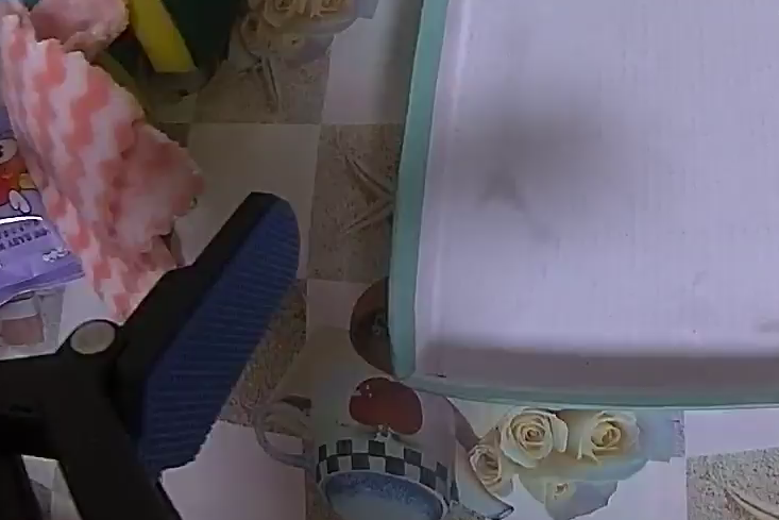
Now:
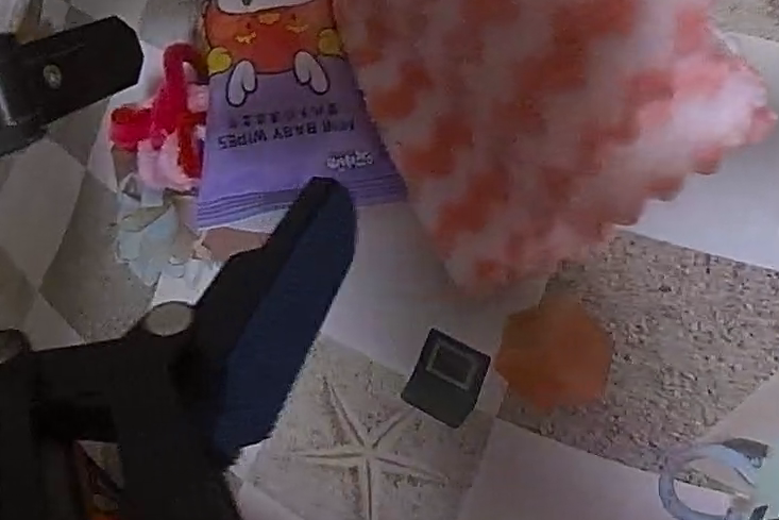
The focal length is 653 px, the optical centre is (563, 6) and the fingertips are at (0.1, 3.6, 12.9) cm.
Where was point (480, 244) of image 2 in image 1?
[112, 285]
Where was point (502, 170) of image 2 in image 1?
[108, 239]
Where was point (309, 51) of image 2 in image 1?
[15, 189]
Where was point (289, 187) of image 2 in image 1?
[27, 278]
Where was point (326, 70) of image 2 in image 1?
[27, 199]
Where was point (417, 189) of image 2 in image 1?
[82, 260]
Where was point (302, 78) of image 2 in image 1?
[15, 206]
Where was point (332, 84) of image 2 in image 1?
[32, 207]
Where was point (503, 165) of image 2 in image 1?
[107, 236]
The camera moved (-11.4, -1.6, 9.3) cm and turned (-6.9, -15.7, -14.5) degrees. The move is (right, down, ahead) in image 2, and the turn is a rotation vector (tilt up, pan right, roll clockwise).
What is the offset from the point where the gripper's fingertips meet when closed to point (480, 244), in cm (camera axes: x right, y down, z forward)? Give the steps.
Match in image 1: (112, 285)
Lens distortion: too large to triangulate
Depth: about 15.1 cm
Right of the camera: about -2.0 cm
Down from the camera: about 5.8 cm
Offset = (right, down, depth) - fingertips = (-2.0, 5.8, 15.1) - (0.1, 3.6, 12.9) = (-2.1, 2.2, 2.2) cm
If I closed now, would that point be between the fingertips? no
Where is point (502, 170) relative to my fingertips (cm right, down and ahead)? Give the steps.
Match in image 1: (108, 239)
Lens distortion: too large to triangulate
Depth: about 13.9 cm
Right of the camera = (x - centre x) * depth / focal length = (502 - 563) * 13.9 / 653 = -1.3 cm
Down from the camera = (y - centre y) * depth / focal length = (170 - 6) * 13.9 / 653 = 3.5 cm
Offset = (right, down, depth) - fingertips = (-1.3, 3.5, 13.9) - (0.1, 3.6, 12.9) = (-1.4, -0.1, 1.0) cm
If I closed now, would that point be between the fingertips? maybe
